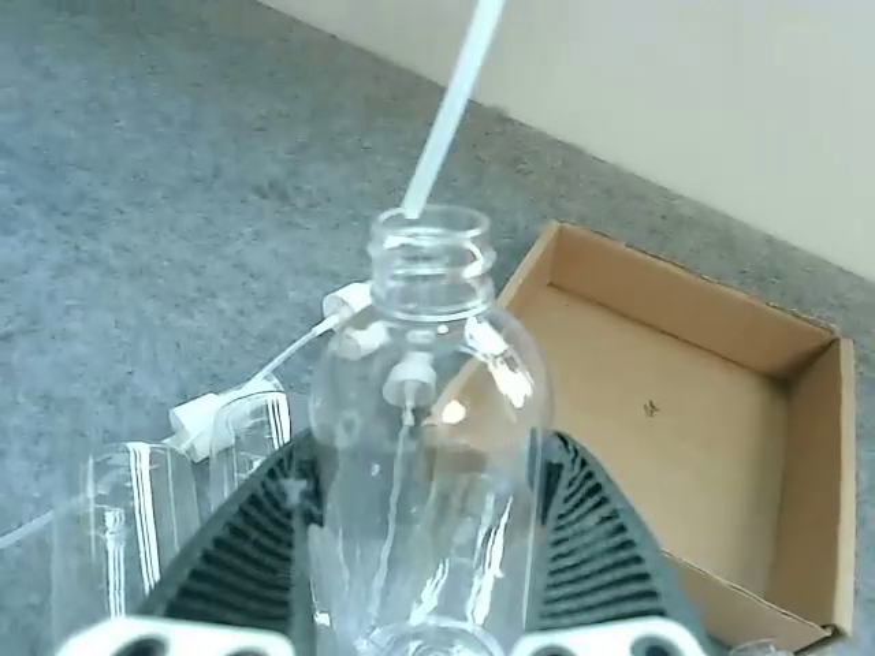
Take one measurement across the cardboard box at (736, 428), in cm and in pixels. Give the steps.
Actual size ≈ 18.8 cm
Edge pixels: (590, 232), (852, 584)
Apparent size = sqrt((852 - 590)^2 + (584 - 232)^2) = 439 px
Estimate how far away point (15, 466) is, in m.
0.227
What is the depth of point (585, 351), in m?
0.315
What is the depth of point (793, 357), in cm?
30.9
